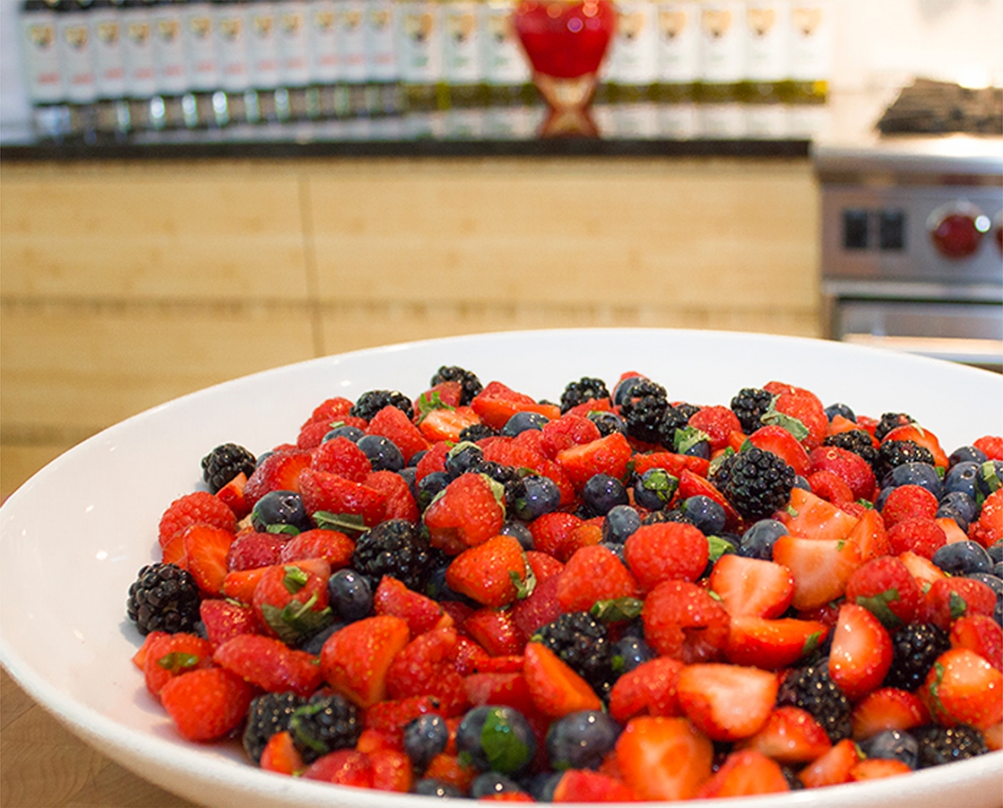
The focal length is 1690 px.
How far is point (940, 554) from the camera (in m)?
0.491
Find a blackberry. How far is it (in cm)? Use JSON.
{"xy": [582, 647], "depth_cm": 44.5}
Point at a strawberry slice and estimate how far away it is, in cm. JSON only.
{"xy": [664, 758], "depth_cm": 41.0}
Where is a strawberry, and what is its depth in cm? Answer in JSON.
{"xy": [270, 663], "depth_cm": 45.1}
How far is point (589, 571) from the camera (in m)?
0.466
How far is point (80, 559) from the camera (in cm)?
52.1
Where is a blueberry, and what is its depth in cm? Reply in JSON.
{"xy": [497, 739], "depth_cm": 41.9}
